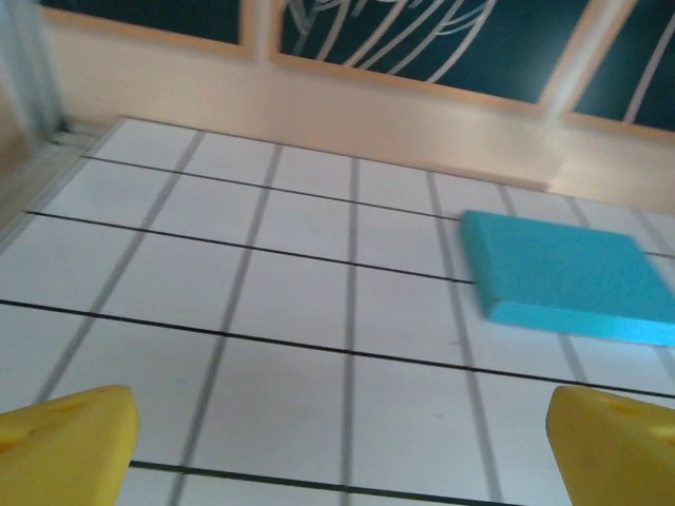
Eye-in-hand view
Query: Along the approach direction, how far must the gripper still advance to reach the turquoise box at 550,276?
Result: 277 millimetres
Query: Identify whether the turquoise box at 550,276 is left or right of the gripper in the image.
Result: right
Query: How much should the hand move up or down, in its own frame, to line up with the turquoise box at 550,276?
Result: down by 122 millimetres
